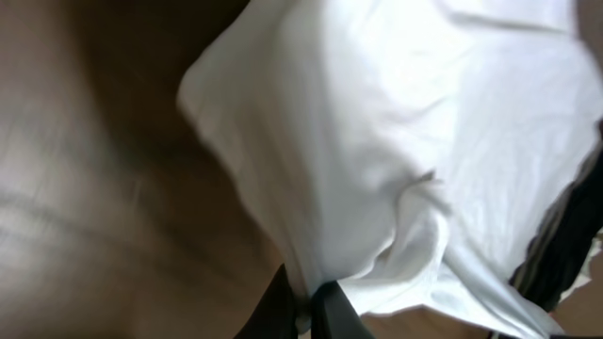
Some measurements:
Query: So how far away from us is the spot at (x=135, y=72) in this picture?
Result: 144 mm or so.
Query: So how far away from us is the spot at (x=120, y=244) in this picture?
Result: 163 mm or so.
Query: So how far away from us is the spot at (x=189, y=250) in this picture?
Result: 187 mm or so.
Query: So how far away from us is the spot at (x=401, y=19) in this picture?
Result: 217 mm or so.
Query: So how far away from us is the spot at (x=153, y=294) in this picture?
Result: 182 mm or so.
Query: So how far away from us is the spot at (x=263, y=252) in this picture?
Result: 220 mm or so.
